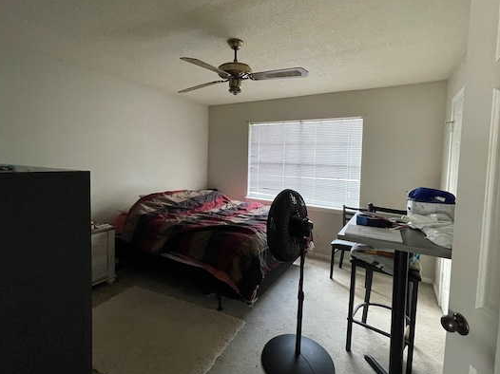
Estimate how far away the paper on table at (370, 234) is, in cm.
131.8
